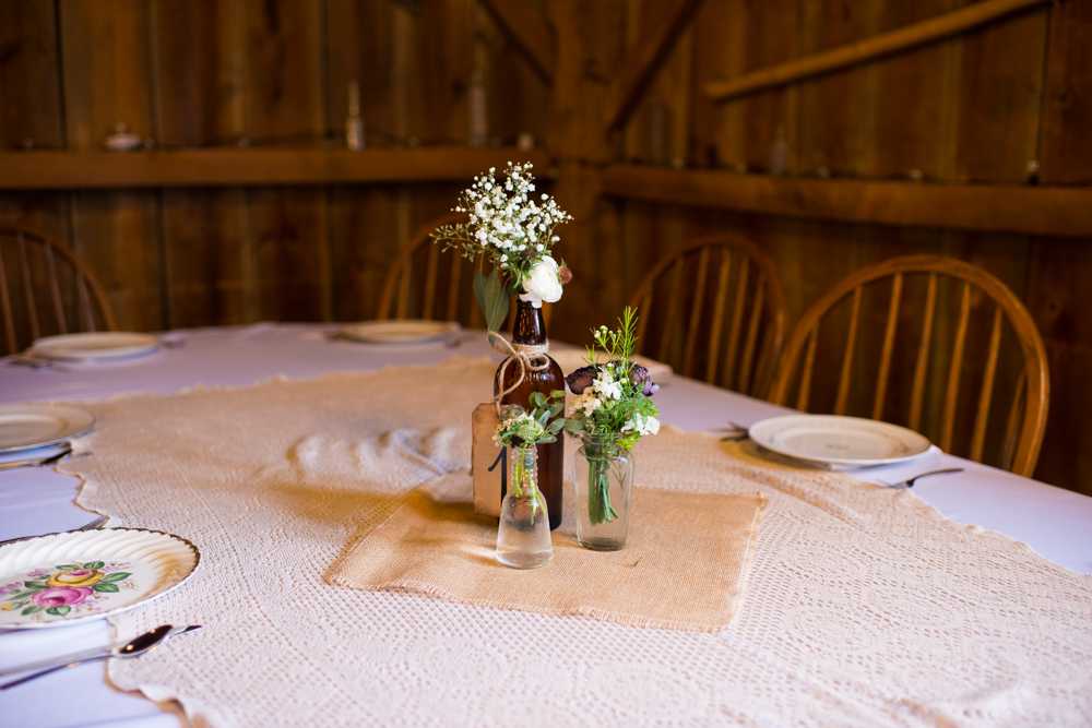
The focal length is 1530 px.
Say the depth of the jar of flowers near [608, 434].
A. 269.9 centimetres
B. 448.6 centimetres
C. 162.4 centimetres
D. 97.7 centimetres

C

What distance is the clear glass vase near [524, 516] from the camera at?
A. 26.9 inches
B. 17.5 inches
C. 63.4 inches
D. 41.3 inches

C

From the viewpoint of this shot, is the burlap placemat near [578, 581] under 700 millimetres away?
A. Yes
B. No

B

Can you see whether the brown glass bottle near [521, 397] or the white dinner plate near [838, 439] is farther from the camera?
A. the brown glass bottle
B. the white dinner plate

B

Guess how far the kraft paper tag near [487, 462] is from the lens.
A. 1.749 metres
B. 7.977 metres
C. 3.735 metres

A

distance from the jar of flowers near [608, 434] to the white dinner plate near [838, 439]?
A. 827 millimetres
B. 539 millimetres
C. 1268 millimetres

B

